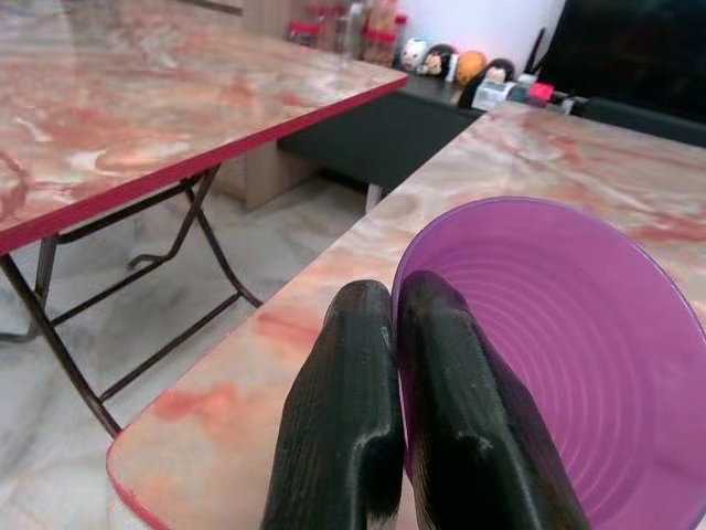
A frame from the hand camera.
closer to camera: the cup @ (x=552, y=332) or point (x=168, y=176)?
The cup @ (x=552, y=332).

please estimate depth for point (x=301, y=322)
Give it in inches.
10.8 in.

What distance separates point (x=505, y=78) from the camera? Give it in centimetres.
133.2 cm.

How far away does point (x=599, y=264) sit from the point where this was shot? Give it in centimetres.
12.2 cm.

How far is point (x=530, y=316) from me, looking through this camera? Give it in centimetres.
13.6 cm.

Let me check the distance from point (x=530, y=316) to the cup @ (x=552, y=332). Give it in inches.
0.3 in.

